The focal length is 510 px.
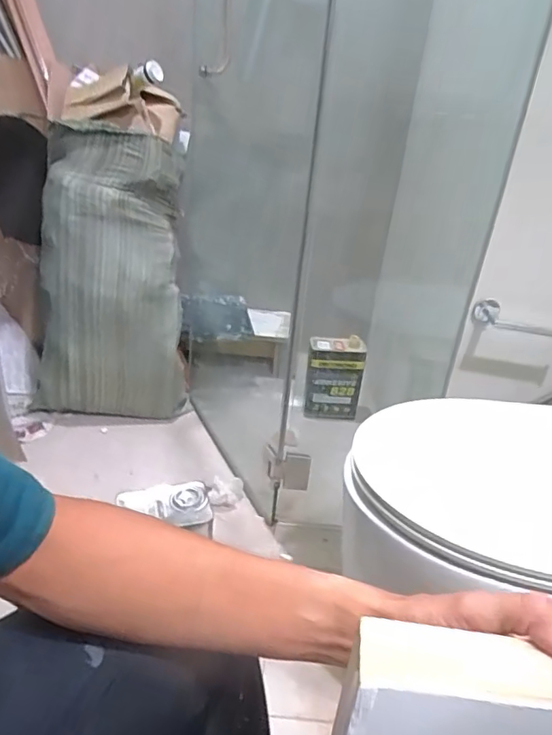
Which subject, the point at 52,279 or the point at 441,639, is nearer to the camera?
the point at 441,639

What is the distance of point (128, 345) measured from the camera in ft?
4.95

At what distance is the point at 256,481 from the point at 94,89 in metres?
1.33

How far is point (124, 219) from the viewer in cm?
145.1

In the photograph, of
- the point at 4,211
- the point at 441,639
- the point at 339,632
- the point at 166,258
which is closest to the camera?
the point at 441,639

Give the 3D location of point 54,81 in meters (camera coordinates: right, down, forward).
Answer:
(-0.751, -0.972, 1.726)

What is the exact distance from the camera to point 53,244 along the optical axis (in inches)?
58.14

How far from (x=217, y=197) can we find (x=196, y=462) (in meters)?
0.91

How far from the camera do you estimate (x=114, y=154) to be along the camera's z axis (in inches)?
59.82

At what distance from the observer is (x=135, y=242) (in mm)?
1462

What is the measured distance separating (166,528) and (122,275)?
121.3 cm

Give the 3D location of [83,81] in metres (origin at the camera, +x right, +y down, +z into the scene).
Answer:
(-0.629, -0.938, 1.666)

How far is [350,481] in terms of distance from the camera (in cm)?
68.2

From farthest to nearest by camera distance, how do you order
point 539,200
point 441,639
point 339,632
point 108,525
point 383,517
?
1. point 539,200
2. point 383,517
3. point 108,525
4. point 339,632
5. point 441,639

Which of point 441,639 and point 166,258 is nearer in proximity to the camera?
point 441,639

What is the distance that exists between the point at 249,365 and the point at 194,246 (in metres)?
0.47

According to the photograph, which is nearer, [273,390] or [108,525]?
[108,525]

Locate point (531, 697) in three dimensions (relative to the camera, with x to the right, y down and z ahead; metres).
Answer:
(0.119, 0.153, 0.236)

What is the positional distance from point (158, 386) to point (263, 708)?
45.40 inches

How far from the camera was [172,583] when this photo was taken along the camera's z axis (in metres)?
0.34

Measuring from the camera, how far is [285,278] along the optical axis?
1930mm

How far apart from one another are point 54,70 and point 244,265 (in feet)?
2.93

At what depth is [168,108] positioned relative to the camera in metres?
1.62
